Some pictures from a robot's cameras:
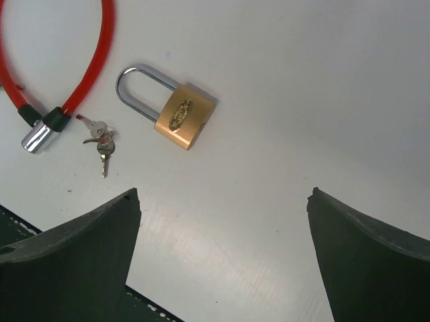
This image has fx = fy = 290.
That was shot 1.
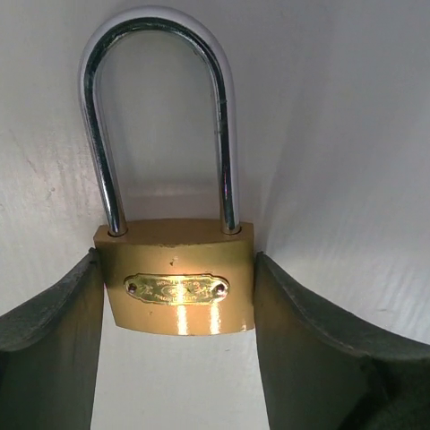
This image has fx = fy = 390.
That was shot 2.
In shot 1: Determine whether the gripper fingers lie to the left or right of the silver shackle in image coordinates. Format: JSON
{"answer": "right"}
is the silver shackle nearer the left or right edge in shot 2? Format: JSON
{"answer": "left"}
